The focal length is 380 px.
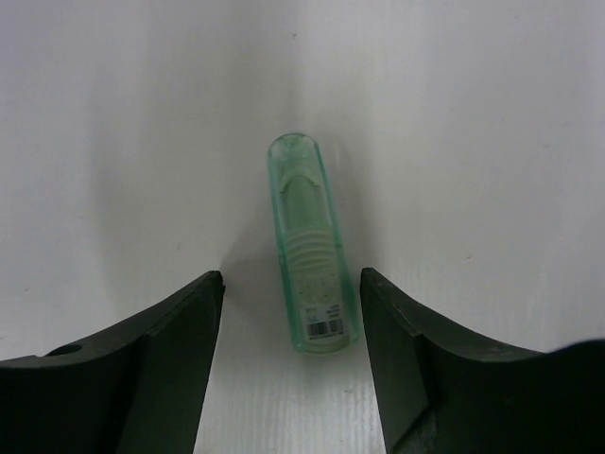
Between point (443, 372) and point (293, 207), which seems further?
point (293, 207)

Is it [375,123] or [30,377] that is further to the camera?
[375,123]

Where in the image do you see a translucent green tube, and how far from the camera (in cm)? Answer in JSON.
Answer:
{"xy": [307, 246], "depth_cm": 13.7}

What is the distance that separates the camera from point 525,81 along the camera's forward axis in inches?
5.99

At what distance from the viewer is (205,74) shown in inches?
6.02

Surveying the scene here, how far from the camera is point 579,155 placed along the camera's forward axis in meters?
0.152

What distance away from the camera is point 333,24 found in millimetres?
152

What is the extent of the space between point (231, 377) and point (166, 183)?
0.277ft

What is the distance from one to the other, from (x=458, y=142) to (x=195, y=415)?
0.138 m

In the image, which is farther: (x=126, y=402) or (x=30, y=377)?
(x=126, y=402)

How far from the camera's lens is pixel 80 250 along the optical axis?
153mm

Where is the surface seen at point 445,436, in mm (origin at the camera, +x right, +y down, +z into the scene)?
(25, 36, 65)

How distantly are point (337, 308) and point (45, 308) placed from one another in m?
0.121

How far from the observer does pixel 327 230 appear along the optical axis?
0.458ft

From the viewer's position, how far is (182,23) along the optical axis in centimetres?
15.3

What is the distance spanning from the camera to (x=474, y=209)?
152 millimetres

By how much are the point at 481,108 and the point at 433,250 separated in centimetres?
6.2

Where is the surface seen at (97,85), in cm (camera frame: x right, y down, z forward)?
(-8.6, -6.0, 15.3)
